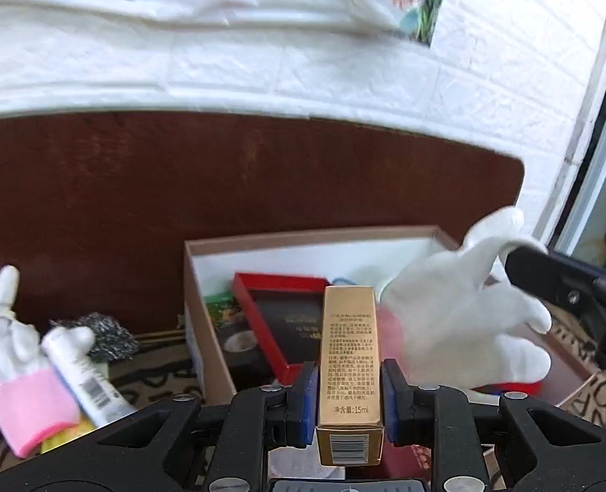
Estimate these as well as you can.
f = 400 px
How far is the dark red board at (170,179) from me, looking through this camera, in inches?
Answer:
12.7 in
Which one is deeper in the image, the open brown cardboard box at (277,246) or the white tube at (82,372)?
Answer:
the open brown cardboard box
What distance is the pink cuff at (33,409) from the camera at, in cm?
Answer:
24.3 cm
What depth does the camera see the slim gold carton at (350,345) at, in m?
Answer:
0.130 m
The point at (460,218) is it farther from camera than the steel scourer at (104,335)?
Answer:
yes
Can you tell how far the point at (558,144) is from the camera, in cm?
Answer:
59.9 cm
